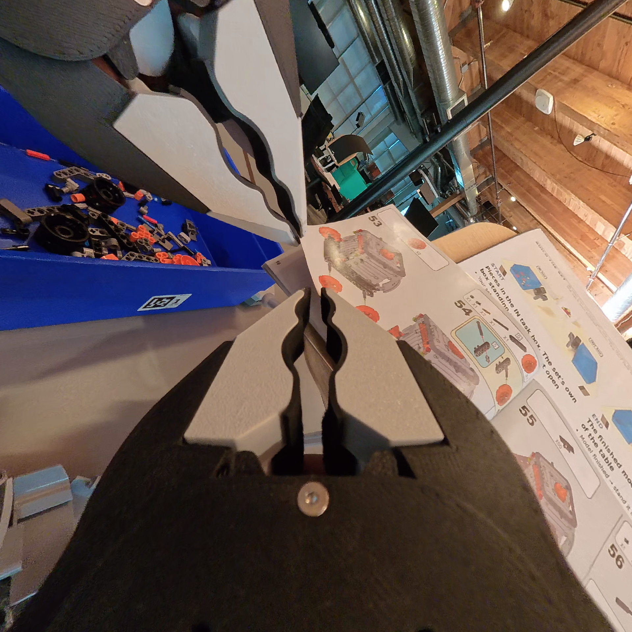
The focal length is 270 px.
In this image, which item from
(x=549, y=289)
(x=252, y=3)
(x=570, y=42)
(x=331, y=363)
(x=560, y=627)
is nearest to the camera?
(x=560, y=627)

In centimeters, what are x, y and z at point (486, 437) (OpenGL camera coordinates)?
(4.1, -3.0, -6.4)

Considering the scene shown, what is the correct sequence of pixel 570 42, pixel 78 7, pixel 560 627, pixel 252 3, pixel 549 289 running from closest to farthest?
1. pixel 560 627
2. pixel 78 7
3. pixel 252 3
4. pixel 549 289
5. pixel 570 42

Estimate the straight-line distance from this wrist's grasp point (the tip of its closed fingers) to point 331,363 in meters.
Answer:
0.04

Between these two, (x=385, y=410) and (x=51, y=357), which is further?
(x=51, y=357)

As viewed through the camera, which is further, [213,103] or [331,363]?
[331,363]

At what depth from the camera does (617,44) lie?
2521mm

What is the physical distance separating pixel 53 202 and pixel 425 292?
34.0cm

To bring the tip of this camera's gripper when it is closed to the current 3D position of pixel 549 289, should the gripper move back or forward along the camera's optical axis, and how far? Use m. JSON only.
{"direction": "forward", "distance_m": 0.074}

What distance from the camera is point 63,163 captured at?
274mm

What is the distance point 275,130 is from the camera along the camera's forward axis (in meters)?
0.11

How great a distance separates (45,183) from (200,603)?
0.36m

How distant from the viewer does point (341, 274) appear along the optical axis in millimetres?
179

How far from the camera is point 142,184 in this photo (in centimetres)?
9.7

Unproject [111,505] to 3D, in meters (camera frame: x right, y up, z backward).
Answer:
(-0.040, -0.037, -0.052)

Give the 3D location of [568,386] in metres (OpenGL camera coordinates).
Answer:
(0.189, -0.053, -0.198)

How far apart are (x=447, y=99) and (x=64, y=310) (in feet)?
20.04

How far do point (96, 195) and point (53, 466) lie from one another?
248mm

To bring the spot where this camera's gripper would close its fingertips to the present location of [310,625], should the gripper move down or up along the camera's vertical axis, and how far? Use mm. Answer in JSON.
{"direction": "down", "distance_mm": 57}

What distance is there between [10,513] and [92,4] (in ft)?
0.74

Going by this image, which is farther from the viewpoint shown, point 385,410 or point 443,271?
point 443,271

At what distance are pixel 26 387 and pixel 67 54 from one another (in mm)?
201

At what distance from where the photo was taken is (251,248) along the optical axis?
0.37 m

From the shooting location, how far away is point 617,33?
2467mm

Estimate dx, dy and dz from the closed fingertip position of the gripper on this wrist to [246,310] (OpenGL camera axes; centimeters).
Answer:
(-10.5, -0.7, -24.5)

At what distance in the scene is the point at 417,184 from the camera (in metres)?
2.06

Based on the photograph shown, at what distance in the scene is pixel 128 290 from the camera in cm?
19.7
